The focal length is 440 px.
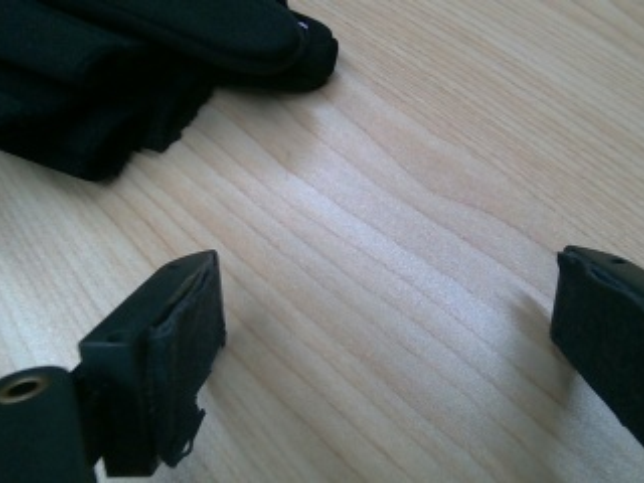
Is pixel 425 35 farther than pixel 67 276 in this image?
Yes

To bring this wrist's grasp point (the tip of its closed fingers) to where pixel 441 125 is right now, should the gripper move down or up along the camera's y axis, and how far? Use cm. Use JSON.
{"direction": "up", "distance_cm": 4.2}

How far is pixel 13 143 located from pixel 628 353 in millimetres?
150

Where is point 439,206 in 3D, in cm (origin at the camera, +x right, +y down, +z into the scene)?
(3.3, -1.0, 11.9)

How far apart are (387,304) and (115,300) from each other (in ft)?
0.22

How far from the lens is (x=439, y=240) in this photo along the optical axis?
4.51 inches

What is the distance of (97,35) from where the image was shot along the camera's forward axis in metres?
0.11

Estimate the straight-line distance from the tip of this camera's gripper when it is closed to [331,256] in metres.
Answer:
0.01

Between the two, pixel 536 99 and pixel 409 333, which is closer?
pixel 409 333

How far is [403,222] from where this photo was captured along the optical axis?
118 millimetres

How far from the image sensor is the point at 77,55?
4.34 inches

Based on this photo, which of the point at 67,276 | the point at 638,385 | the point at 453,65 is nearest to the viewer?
the point at 638,385

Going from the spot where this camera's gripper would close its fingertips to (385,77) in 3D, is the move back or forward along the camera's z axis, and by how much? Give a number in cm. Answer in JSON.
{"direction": "forward", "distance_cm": 3.0}

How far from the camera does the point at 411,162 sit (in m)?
0.13

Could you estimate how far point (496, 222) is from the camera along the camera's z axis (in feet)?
0.38

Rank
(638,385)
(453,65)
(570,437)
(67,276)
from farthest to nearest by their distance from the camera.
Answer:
(453,65) > (67,276) > (570,437) > (638,385)

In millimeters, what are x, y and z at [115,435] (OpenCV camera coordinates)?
(-30, 28, 65)

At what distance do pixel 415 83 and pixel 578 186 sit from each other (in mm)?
59

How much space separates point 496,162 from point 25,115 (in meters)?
0.12

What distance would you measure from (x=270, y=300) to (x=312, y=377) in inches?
0.85

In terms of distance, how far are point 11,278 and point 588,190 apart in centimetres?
15.7

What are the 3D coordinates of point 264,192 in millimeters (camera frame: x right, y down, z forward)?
(-16, -14, 124)

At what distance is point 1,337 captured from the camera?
0.11 metres

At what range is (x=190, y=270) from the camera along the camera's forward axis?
81 millimetres

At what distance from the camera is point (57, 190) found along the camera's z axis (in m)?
0.13

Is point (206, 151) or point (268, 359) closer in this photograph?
point (268, 359)

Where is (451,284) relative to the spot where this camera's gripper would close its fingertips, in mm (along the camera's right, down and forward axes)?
(17, 5, -3)
